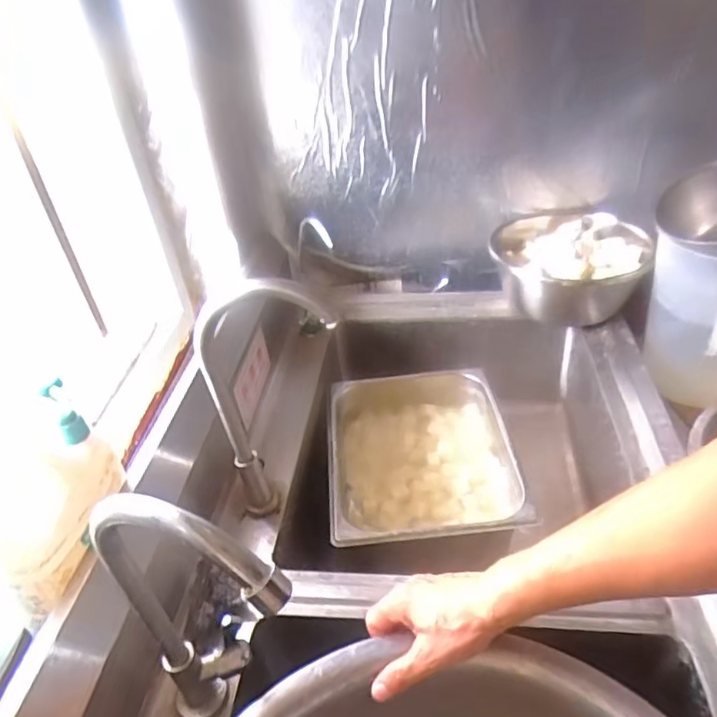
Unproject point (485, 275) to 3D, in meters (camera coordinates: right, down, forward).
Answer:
(0.244, -0.159, 1.143)

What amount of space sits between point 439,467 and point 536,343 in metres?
0.310

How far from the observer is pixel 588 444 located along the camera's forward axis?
3.016 feet

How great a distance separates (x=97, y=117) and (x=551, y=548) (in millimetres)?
880

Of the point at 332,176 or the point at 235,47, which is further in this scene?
the point at 332,176

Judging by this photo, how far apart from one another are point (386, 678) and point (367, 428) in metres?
0.488

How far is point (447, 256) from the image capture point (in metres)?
1.118

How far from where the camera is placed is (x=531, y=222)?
107.9 centimetres

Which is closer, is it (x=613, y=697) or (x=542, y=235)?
(x=613, y=697)

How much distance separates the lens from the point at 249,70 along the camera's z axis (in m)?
0.918

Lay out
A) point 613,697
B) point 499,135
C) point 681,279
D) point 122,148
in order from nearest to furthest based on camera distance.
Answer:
1. point 613,697
2. point 681,279
3. point 122,148
4. point 499,135

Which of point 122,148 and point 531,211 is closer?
point 122,148

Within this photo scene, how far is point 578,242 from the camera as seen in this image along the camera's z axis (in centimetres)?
96.6

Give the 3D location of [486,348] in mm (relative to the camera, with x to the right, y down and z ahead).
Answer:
(230, -17, 1066)

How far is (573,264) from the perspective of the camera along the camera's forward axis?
954 mm

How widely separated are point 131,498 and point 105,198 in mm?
763

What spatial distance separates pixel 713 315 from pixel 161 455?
73.5 centimetres

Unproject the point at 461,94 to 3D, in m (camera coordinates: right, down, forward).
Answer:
(0.180, -0.463, 1.040)

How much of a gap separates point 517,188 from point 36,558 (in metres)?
0.993

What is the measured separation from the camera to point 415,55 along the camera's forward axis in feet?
3.100

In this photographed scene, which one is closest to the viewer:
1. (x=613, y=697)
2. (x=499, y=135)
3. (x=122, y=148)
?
(x=613, y=697)

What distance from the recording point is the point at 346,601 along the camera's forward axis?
0.604 metres

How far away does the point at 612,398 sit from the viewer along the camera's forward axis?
82.6cm
